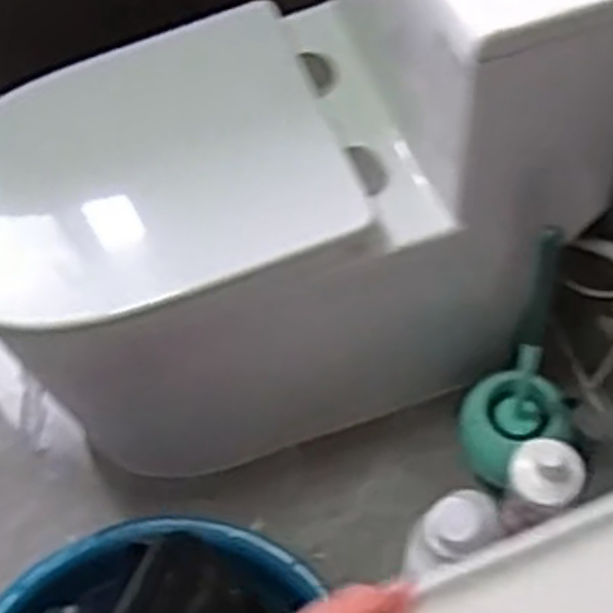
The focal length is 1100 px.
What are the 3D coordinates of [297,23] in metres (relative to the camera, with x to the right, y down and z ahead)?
(-0.011, -0.330, 1.256)

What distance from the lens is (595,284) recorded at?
1237 millimetres

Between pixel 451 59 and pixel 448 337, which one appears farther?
pixel 448 337

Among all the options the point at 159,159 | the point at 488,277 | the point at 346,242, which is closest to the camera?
the point at 346,242

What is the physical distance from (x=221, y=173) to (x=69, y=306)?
35.0 centimetres

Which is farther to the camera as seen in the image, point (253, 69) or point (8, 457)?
point (8, 457)

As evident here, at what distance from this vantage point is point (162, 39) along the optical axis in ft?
4.293

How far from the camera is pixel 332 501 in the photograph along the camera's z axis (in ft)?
4.691

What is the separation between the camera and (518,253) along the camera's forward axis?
1.235 m

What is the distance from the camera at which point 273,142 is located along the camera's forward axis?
1332 mm

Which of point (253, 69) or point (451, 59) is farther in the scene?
point (253, 69)

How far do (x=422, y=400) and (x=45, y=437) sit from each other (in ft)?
1.670

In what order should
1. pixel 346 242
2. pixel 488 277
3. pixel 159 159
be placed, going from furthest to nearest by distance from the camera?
pixel 159 159
pixel 488 277
pixel 346 242

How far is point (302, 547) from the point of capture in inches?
56.37

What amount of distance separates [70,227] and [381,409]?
1.675 feet

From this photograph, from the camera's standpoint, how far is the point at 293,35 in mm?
1253

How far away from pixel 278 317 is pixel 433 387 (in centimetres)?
25.7

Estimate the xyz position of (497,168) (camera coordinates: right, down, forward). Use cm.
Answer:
(19.7, -14.2, 111.4)

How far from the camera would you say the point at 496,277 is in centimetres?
126.1

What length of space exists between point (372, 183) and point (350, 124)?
8.9cm

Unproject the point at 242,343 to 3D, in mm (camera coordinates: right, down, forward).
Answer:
(-72, 40, 1237)

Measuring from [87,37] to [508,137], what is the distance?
0.589 m

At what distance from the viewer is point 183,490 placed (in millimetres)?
1446
